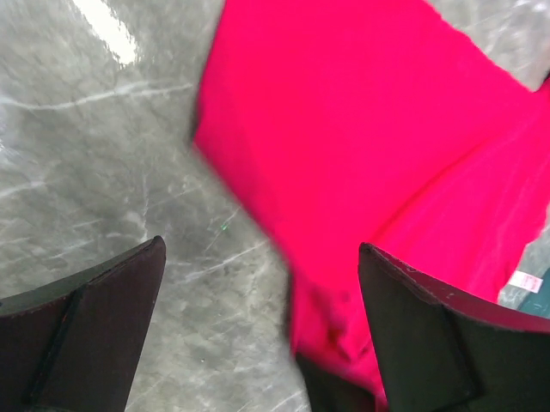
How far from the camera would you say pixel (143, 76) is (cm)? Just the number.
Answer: 18.7
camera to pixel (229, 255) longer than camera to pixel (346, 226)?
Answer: no
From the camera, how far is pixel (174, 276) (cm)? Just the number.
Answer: 23.8
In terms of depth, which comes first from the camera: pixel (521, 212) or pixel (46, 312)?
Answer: pixel (46, 312)
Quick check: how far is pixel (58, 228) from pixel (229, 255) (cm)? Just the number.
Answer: 11.5
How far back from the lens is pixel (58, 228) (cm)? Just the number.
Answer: 19.0
